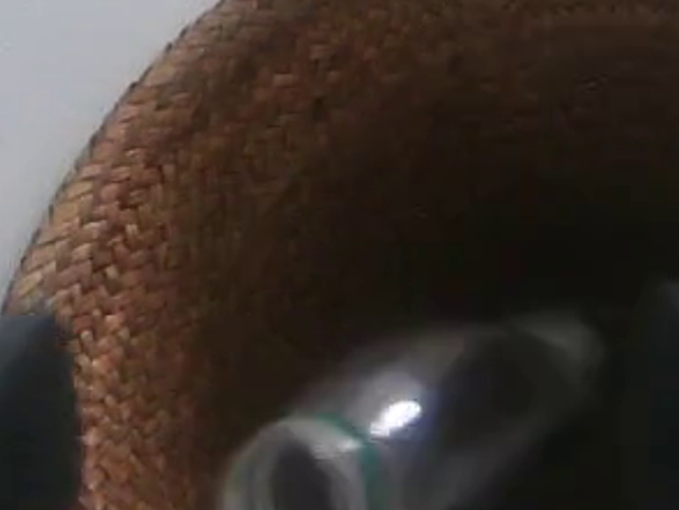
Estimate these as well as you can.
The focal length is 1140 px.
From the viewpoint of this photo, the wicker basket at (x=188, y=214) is 16 in away.
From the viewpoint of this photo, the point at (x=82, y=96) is 15 in away.
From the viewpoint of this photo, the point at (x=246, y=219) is 16 in away.
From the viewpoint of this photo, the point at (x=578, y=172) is 17 in away.
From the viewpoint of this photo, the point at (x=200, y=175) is 16 in away.
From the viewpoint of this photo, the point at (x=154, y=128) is 15 in away.
